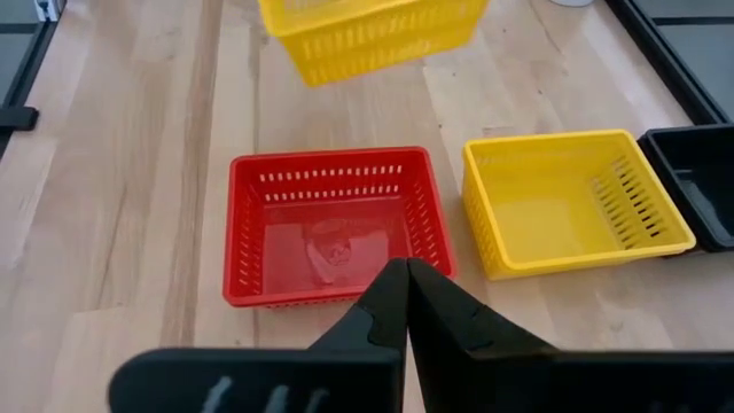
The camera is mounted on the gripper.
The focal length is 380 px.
is a 30 cm opening between the fingers wide enough for the red basket at (335, 211)?
[a] No
[b] Yes
[b]
in the image, relative to the yellow basket at (571, 210), is the red basket at (335, 211) left or right?
[a] left
[b] right
[a]
